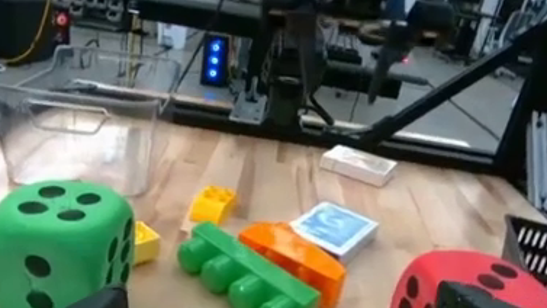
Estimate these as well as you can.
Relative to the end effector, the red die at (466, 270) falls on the right.
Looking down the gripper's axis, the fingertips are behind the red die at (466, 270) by 18.2 centimetres.
